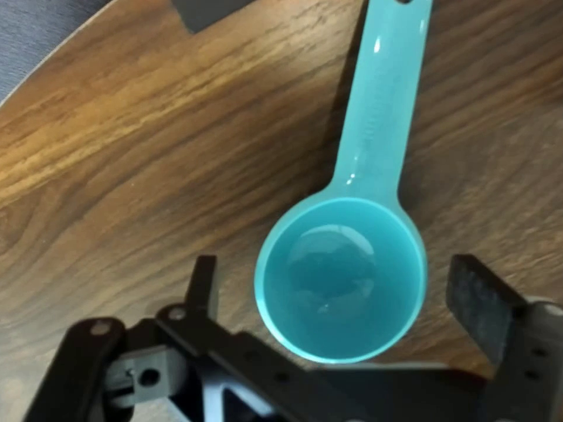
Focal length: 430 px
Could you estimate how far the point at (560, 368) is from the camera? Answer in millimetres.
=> About 89 mm
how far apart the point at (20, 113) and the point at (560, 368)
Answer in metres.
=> About 0.19 m
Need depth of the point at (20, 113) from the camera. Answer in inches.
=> About 7 in
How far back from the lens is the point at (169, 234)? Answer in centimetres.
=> About 18 cm
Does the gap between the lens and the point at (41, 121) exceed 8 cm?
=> Yes
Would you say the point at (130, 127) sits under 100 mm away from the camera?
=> No
